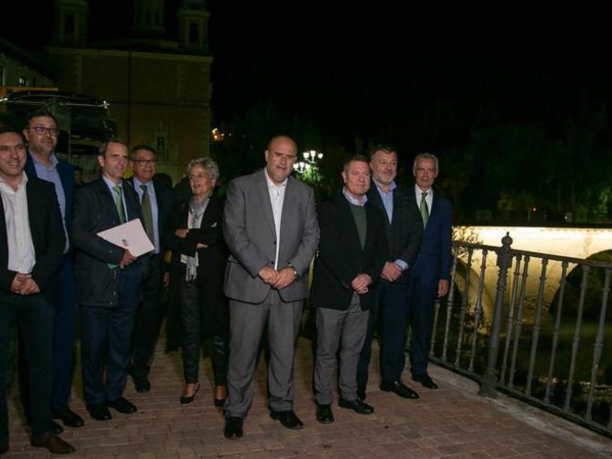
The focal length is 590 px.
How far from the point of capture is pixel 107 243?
405 cm

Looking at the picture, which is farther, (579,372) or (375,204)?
(579,372)

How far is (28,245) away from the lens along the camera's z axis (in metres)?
3.43

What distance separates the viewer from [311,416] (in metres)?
4.36

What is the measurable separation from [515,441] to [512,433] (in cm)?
12

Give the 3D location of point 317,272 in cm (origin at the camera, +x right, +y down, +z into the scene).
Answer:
(9, 32, 436)

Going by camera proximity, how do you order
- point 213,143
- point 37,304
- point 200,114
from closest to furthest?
1. point 37,304
2. point 200,114
3. point 213,143

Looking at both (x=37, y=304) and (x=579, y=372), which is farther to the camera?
(x=579, y=372)

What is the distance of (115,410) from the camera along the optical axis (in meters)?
4.34

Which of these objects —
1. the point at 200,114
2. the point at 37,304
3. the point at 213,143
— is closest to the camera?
the point at 37,304

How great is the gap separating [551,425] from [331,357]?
1.68m

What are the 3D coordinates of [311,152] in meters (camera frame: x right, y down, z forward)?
(0.27, -3.62, 27.67)

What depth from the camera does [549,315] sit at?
31.2 meters

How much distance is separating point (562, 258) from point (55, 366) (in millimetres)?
3819

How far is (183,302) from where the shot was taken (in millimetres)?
4616

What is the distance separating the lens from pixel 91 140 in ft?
43.5

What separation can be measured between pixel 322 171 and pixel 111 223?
31.7m

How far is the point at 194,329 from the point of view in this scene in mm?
4630

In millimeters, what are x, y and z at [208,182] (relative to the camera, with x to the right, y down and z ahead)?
(-760, -367, 4586)

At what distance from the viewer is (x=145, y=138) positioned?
3863 centimetres

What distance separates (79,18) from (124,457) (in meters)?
39.9

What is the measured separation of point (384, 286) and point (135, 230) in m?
2.04

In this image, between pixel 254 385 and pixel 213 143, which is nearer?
pixel 254 385
